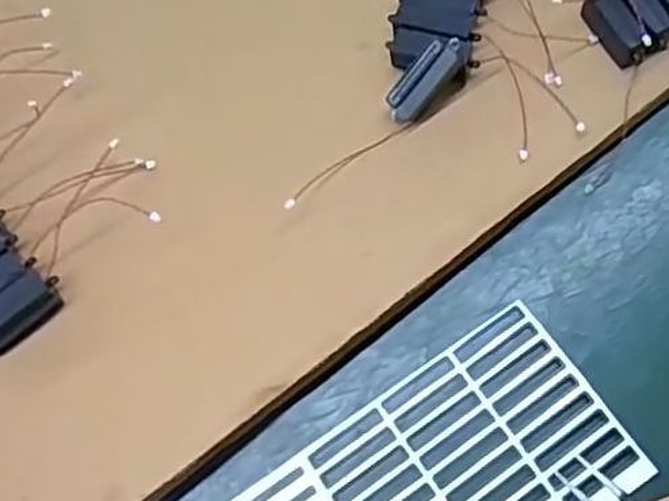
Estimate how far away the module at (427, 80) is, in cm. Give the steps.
Endpoints: (467, 44), (393, 119)
Physical span: about 3.5 cm
Span in pixels = sqrt((467 - 393)^2 + (119 - 44)^2) = 105 px
Focal length: about 780 px
Depth = focal length * physical span / span in pixels = 780 * 3.5 / 105 = 26.0 cm
